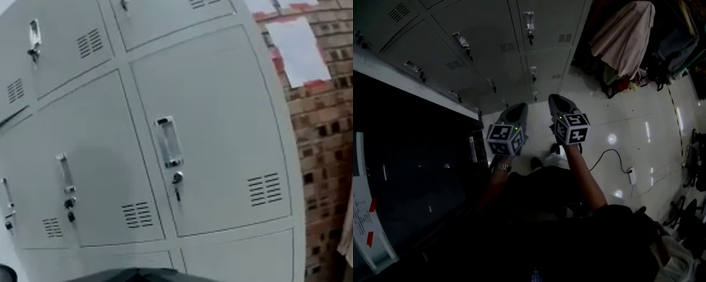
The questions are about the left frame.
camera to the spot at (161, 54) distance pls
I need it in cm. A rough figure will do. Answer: around 41 centimeters
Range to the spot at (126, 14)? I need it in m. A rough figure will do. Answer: around 0.42 meters
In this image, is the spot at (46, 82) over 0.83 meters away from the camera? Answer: no
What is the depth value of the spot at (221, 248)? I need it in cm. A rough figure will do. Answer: around 39 centimeters
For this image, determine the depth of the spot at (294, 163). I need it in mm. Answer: around 372 millimeters
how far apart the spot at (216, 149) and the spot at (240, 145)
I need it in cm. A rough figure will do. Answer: around 5 centimeters
